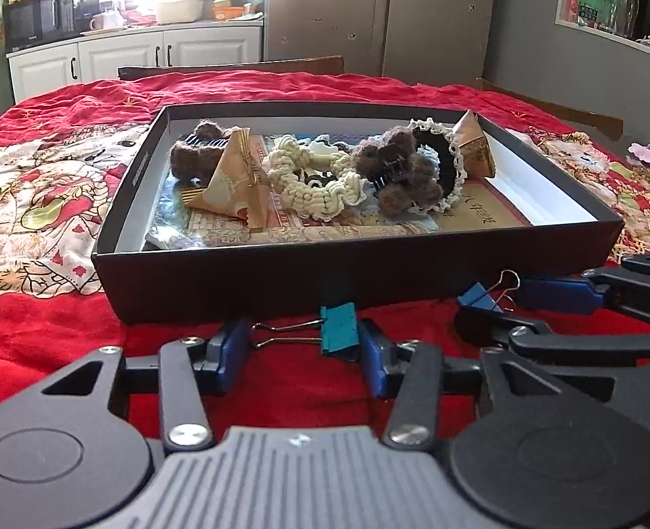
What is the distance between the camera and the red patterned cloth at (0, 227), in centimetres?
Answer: 20.0
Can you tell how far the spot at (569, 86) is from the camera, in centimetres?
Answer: 99.4
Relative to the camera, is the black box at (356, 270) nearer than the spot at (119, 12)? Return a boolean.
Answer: true
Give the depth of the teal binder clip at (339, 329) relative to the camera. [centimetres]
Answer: 16.3
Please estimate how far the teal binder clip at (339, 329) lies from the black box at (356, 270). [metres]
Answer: 0.027
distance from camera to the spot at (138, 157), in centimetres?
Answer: 21.7
